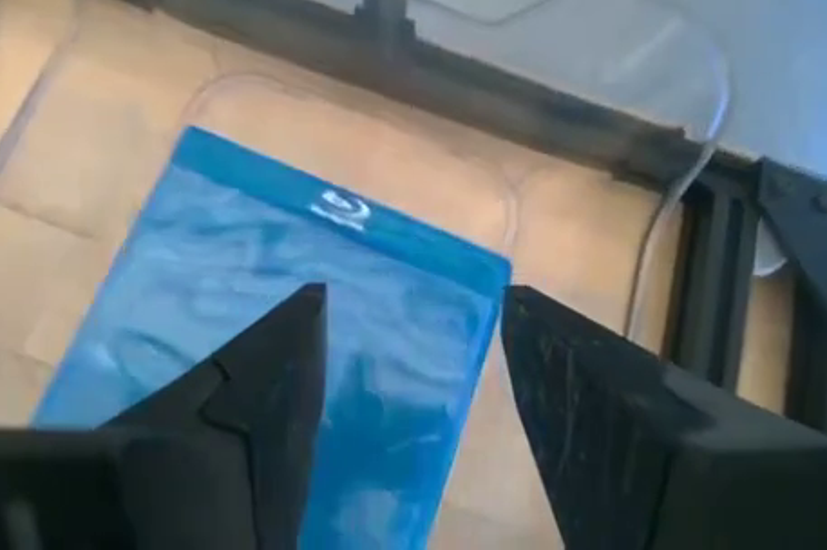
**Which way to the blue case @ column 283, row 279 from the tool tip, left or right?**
Left

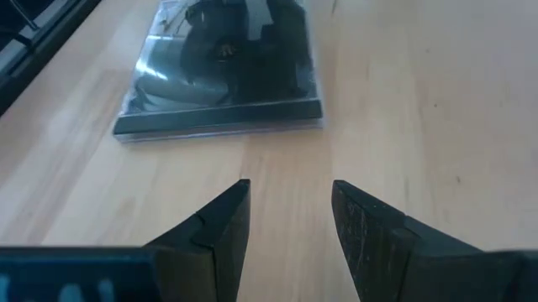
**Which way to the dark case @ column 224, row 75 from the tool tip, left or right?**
Left

